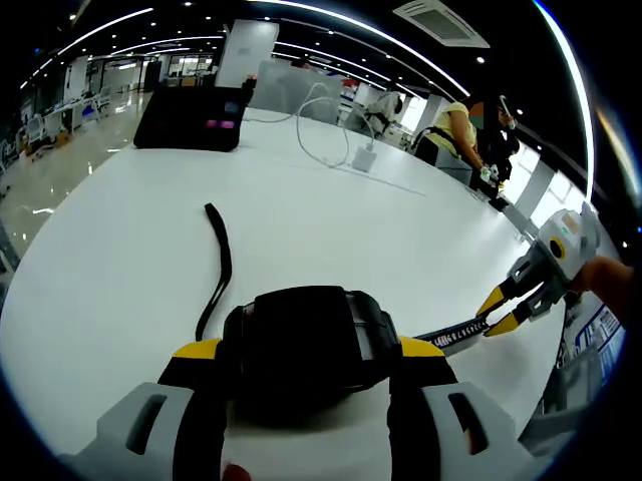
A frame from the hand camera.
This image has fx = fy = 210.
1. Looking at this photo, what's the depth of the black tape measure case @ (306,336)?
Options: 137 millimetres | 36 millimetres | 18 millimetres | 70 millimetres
70 millimetres
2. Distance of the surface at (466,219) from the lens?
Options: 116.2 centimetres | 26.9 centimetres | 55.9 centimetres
55.9 centimetres
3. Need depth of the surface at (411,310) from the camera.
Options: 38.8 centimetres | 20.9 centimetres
20.9 centimetres
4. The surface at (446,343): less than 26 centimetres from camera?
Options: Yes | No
Yes
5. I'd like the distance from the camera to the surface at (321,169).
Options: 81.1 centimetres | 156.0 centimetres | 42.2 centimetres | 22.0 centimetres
42.2 centimetres
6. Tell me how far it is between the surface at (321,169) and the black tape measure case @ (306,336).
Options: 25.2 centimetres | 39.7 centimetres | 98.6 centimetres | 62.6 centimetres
39.7 centimetres
